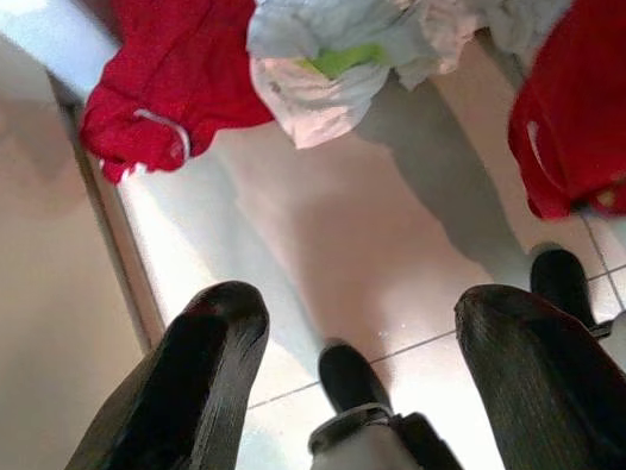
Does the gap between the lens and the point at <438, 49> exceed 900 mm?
no

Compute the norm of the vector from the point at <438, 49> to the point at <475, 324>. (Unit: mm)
533 mm

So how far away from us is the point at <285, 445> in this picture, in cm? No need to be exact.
62 cm

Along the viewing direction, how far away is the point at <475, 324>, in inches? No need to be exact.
4 in

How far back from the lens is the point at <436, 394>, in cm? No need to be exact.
61 cm

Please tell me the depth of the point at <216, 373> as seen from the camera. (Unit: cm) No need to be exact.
7 cm

